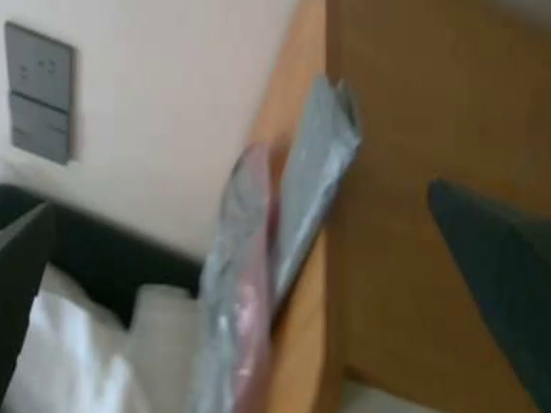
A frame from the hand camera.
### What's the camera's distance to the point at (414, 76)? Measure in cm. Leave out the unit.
38.0

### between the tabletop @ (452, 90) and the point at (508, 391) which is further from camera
tabletop @ (452, 90)

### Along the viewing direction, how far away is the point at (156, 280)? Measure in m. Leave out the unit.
0.781

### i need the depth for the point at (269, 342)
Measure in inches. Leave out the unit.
11.5

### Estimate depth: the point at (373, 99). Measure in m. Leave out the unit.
0.347

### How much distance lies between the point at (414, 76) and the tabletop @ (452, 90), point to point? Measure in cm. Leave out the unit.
3.5

